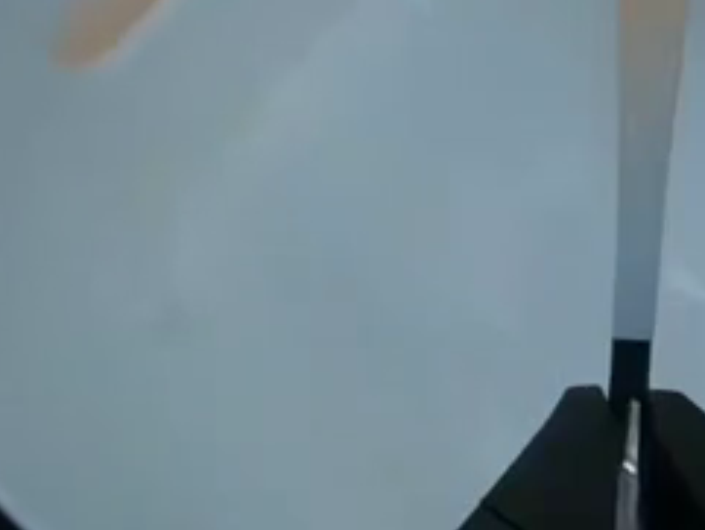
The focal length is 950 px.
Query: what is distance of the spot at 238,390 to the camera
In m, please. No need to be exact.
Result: 0.21 m
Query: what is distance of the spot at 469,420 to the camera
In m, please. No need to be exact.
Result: 0.20 m
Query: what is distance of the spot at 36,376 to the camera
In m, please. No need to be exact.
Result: 0.22 m
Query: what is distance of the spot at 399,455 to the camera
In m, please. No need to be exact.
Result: 0.20 m
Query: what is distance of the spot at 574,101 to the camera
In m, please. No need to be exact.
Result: 0.19 m
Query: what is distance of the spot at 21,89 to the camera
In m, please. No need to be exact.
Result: 0.22 m
